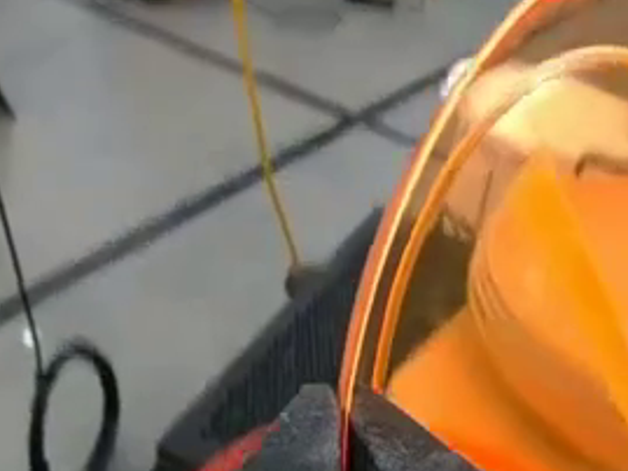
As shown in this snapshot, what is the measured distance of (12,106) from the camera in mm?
2588

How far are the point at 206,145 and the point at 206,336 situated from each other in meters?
0.914

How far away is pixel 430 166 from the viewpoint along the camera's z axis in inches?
4.92

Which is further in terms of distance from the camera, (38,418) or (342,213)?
(342,213)

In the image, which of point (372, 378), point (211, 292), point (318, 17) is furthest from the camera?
point (318, 17)

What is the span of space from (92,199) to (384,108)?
115.3 centimetres

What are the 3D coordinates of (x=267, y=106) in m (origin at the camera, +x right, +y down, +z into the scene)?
(-0.172, -0.456, 2.735)

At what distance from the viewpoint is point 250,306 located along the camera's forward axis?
188.9 cm

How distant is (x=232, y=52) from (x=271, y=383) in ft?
8.087

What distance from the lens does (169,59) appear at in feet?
9.919

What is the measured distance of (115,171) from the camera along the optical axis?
231.7 cm

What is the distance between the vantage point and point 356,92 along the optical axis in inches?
113.79

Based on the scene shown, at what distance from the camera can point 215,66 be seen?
3.007 m

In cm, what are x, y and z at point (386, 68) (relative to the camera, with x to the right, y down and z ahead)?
(27.8, -65.3, 307.8)

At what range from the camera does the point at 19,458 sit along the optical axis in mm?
1431

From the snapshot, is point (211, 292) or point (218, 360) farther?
point (211, 292)

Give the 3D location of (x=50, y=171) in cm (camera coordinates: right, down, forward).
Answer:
(-80.5, -19.4, 227.7)

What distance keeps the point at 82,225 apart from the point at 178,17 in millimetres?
1585

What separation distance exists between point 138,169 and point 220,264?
0.529 meters

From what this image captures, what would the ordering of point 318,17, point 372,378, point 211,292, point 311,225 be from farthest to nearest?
point 318,17, point 311,225, point 211,292, point 372,378

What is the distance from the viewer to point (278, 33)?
3.247m

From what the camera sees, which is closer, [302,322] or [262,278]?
[302,322]

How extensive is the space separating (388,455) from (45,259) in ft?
6.554
